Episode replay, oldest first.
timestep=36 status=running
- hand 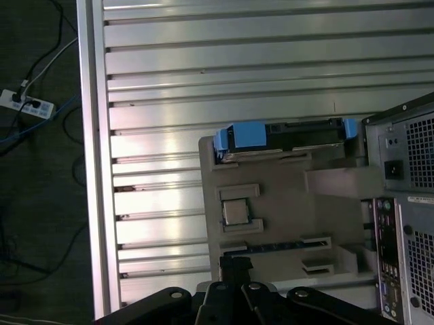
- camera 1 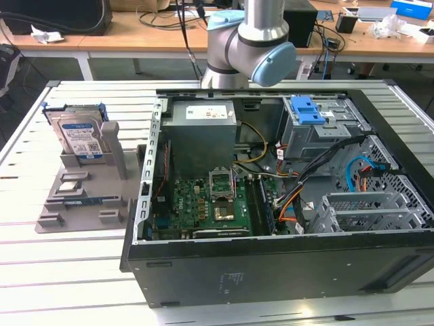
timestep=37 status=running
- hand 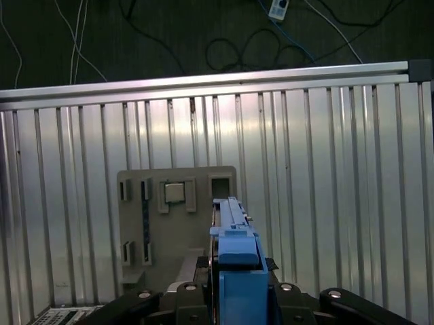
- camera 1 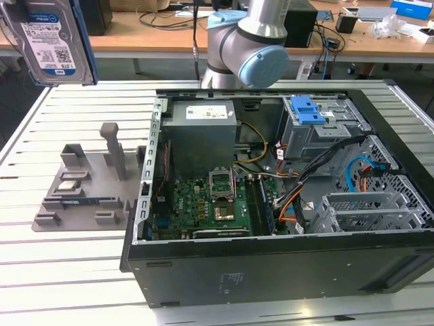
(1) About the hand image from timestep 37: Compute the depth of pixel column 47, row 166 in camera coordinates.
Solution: roughly 47.7 centimetres
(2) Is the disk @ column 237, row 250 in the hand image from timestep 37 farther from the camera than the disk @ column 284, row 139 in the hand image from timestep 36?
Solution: nope
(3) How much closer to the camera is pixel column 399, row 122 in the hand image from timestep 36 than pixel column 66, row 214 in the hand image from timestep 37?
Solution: 14.4 centimetres
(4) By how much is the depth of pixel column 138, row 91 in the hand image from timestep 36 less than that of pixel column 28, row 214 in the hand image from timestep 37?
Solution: 9.5 centimetres
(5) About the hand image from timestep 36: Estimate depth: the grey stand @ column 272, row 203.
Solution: roughly 36.9 centimetres
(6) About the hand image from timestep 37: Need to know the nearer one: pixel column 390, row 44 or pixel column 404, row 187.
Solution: pixel column 404, row 187
